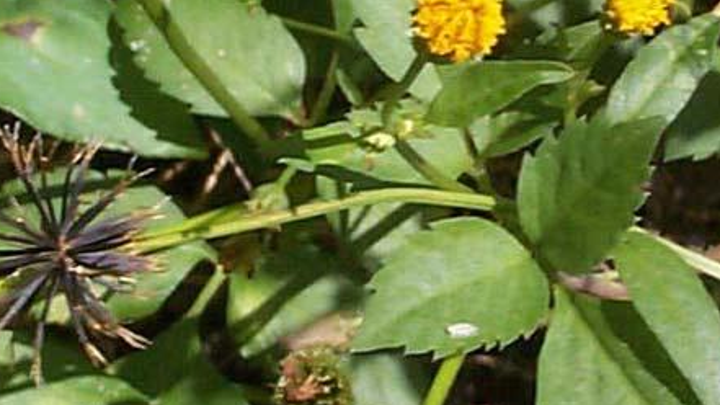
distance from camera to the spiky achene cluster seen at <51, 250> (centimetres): 20
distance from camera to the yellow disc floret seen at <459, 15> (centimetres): 20
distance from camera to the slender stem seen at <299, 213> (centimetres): 21
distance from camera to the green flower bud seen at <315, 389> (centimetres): 21
